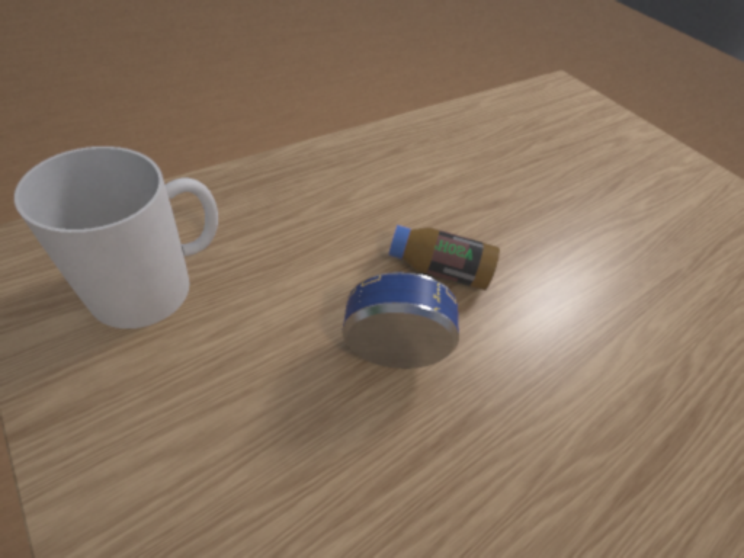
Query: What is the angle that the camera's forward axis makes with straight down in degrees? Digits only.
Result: 39
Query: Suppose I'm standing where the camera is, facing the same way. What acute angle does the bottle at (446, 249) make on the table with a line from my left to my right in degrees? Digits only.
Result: 15
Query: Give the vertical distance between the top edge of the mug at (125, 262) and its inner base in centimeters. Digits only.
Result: 10.7
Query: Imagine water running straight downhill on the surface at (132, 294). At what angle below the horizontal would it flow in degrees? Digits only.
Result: 88
